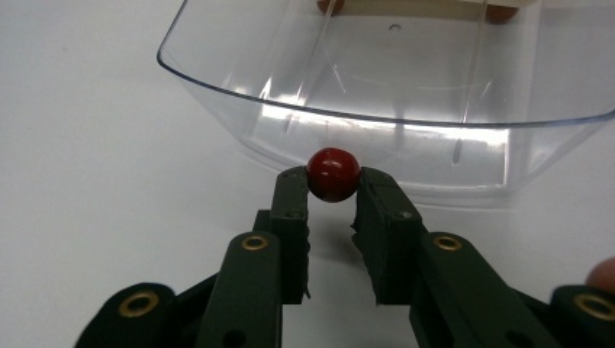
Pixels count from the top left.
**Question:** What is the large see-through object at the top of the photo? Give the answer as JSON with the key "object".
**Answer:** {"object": "clear plastic container"}

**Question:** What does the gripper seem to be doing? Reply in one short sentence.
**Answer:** It seems to be moving a small item it is holding into or out of a container.

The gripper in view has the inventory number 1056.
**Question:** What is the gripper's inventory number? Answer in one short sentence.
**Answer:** The gripper's inventory number is 1056.

**Question:** Which is closer: the spot at 332,173, point 109,105? Answer in a sentence.
**Answer:** Checking the spot at 332,173 against point 109,105, the one with less depth is the spot at 332,173.

**Question:** farther from camera: point 299,264 than point 109,196?
**Answer:** no

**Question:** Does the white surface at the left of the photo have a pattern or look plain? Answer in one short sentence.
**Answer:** The white surface looks plain, with no clear pattern.

